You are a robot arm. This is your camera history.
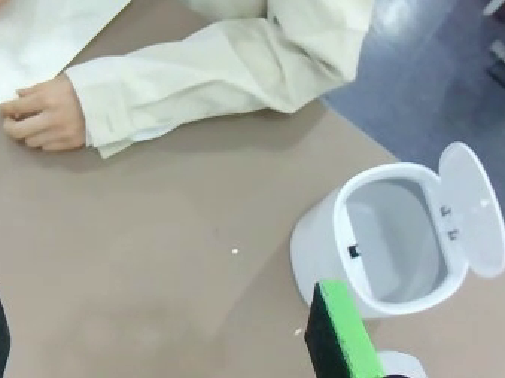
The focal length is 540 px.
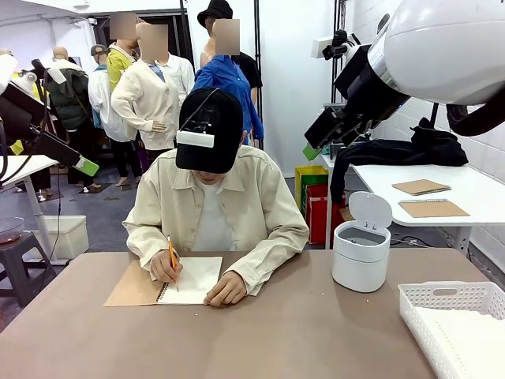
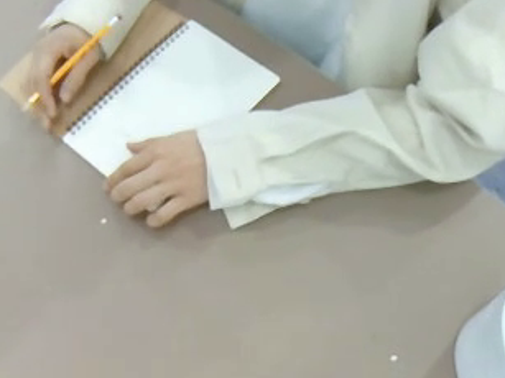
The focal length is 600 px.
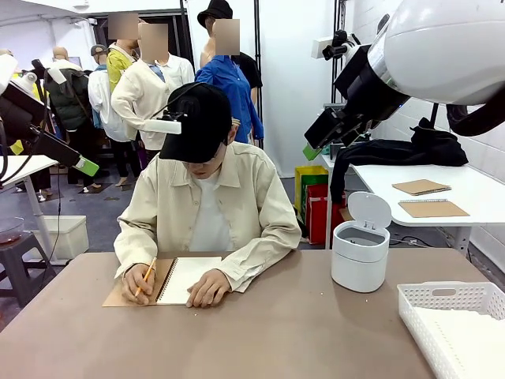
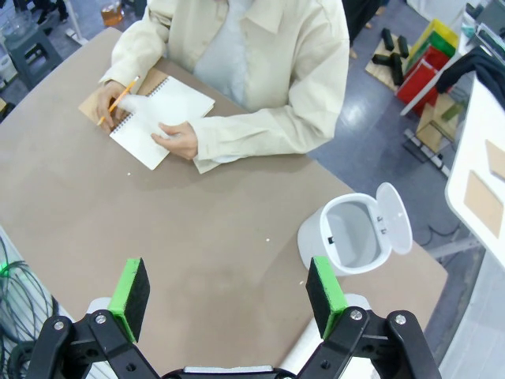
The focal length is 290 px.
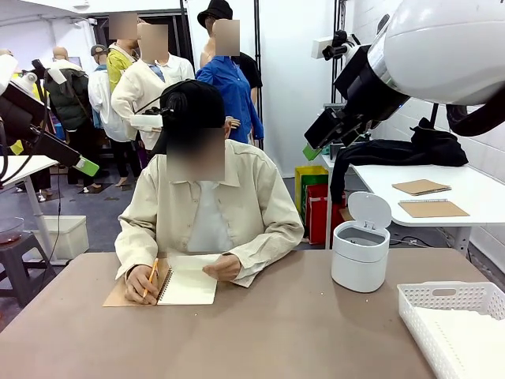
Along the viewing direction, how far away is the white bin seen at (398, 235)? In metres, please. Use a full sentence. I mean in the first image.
The camera is separated from the white bin seen at (398, 235) by 0.557m.
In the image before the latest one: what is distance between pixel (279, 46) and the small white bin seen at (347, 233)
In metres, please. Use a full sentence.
As the crow flies, pixel (279, 46) to the small white bin seen at (347, 233) is 0.401m.
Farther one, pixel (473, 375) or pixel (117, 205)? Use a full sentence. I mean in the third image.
Of pixel (473, 375) and pixel (117, 205), the more remote from the camera is pixel (117, 205).
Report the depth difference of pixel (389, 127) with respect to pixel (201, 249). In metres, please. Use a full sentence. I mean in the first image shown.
Along the optical axis, pixel (389, 127) lies beyond pixel (201, 249) by 1.134m.
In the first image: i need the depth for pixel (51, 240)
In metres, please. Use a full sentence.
The image puts pixel (51, 240) at a depth of 0.527m.
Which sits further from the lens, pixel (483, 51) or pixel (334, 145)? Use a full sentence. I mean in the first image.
Between pixel (334, 145) and pixel (483, 51), the greater distance from the camera belongs to pixel (483, 51).
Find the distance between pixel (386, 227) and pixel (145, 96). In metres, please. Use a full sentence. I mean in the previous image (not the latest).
Pixel (145, 96) lies at a distance from pixel (386, 227) of about 0.578m.
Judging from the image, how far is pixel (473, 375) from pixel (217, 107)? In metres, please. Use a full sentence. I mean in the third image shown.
A string stretched from pixel (473, 375) to pixel (217, 107) would measure 0.383m.
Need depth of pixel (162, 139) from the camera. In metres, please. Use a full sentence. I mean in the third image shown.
The z-distance from the camera to pixel (162, 139) is 0.578m.
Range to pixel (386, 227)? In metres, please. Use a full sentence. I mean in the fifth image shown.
The distance between the lens and pixel (386, 227) is 0.452m.
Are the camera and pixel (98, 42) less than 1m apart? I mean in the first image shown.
yes
